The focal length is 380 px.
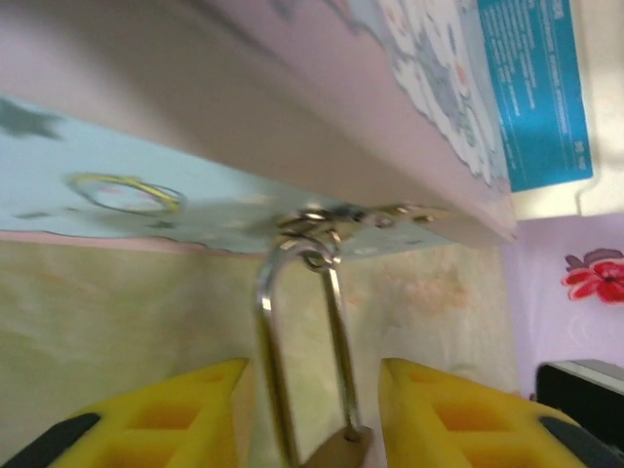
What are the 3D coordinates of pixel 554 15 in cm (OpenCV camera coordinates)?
(16.2, -14.6, 25.3)

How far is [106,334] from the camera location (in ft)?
0.279

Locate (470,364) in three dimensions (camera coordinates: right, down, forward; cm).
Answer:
(13.9, 11.4, 33.3)

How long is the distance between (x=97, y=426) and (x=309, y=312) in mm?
96

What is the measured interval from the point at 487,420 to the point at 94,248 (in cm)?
8.9

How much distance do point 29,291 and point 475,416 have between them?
0.293ft

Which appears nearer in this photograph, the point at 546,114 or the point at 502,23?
the point at 502,23

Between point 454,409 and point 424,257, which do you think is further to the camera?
point 424,257

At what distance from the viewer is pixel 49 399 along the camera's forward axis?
0.243 feet

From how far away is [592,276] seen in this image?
578 millimetres

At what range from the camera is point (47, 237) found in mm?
79

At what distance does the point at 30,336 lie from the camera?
7.3 centimetres

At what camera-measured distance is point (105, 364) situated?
0.084 m

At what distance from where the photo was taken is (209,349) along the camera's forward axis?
0.353 feet

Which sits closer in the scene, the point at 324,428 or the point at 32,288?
the point at 32,288

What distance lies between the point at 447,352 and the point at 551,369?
15.8 centimetres

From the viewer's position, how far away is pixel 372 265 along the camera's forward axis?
206 mm
